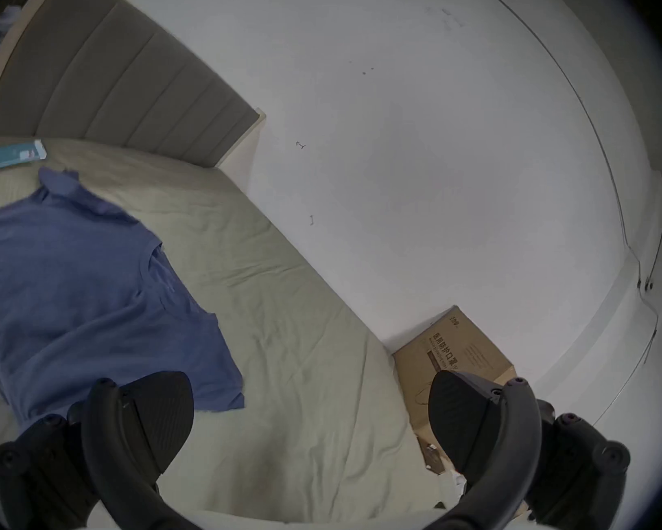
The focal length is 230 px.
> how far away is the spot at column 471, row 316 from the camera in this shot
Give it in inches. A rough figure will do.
50 in.
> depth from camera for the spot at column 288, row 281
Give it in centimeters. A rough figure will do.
82 cm.
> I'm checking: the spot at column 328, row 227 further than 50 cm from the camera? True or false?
True.
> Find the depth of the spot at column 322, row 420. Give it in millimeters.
437 mm.
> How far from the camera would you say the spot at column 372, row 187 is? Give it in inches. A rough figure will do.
44 in.
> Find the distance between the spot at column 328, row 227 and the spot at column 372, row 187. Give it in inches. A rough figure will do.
12 in.
